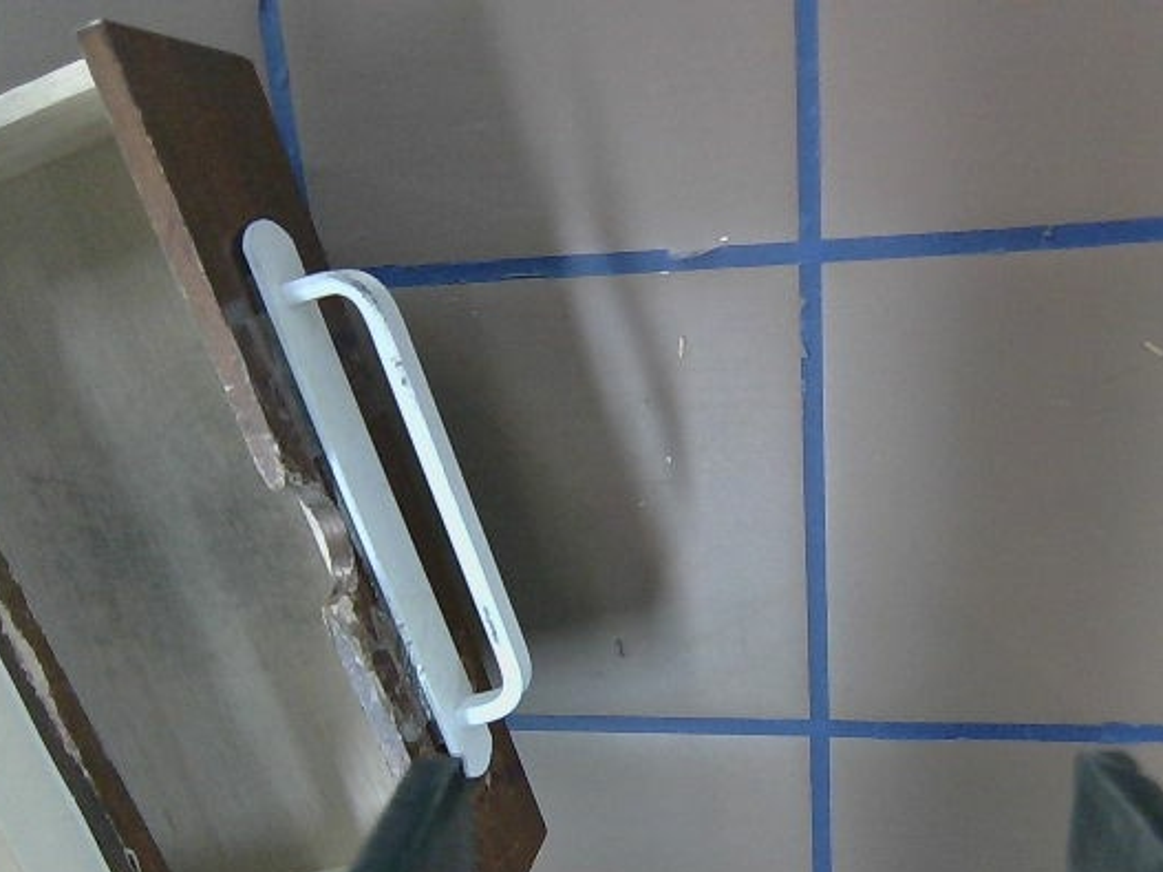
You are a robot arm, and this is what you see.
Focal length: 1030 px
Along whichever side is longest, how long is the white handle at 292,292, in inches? Estimated 6 inches.
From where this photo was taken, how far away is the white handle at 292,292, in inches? That's 13 inches.
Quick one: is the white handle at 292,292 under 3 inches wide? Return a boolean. true
